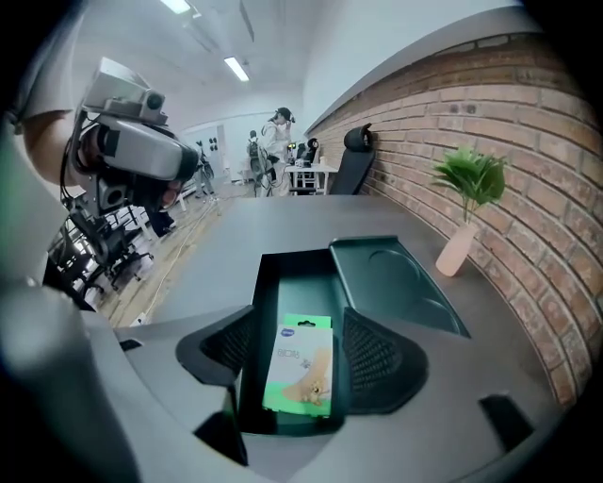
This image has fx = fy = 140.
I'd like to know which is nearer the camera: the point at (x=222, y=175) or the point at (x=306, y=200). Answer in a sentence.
Of the point at (x=306, y=200) and the point at (x=222, y=175), the one nearer the lens is the point at (x=306, y=200).

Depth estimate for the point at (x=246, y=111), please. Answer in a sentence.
From where the picture was taken, the point at (x=246, y=111) is about 11.1 feet away.

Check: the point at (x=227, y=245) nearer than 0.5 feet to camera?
no

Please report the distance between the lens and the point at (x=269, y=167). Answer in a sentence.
From the lens, the point at (x=269, y=167) is about 5.9 feet away.

